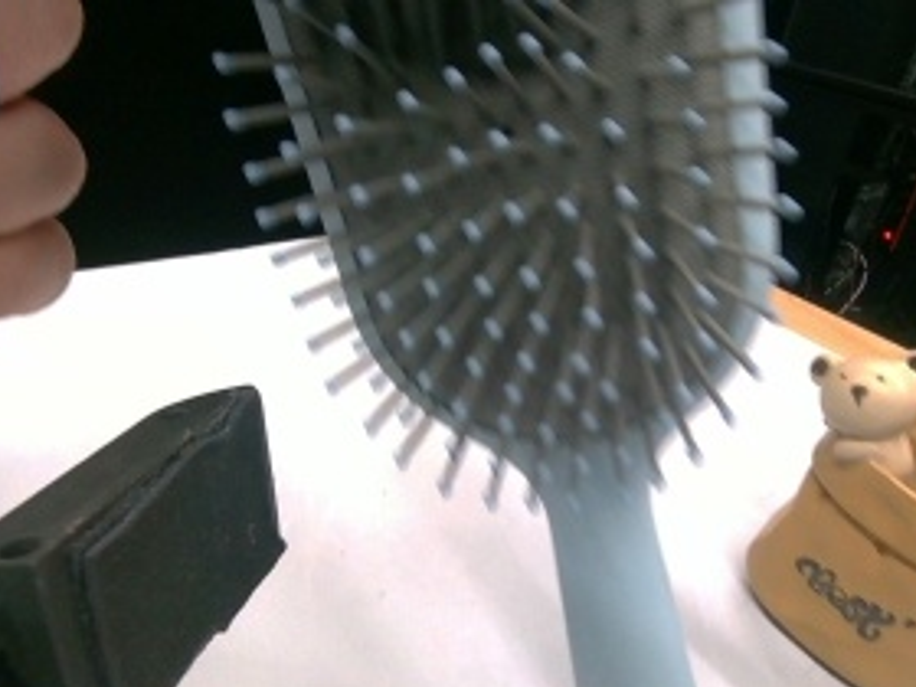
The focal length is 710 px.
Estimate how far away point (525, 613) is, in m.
0.240
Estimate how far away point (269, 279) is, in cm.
41.6
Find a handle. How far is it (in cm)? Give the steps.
Position in the image: (613, 639)
Edges: (571, 648), (680, 628)
Apparent span = √((680 − 571)² + (648 − 628)²) = 111 px
True span ≈ 2.2 cm
Distance from the camera = focal length × true span / apparent span = 710 × 2.2 / 111 = 14.1 cm
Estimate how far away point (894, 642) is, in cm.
21.3
